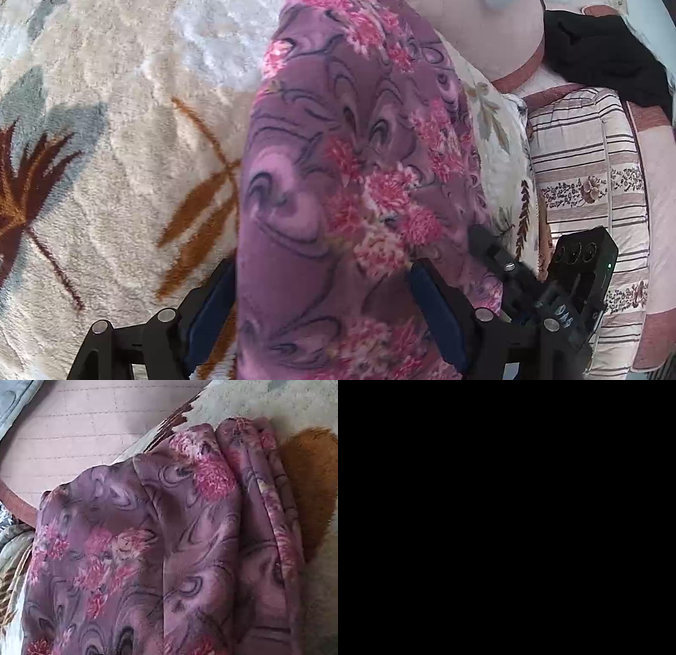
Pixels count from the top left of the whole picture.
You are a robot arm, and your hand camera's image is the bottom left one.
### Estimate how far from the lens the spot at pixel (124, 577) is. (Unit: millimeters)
126

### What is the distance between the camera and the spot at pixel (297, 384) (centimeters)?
15.4

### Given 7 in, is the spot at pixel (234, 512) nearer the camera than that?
Yes.

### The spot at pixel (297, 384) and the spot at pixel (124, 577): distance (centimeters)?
14.3

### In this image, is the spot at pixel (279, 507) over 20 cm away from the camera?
No.

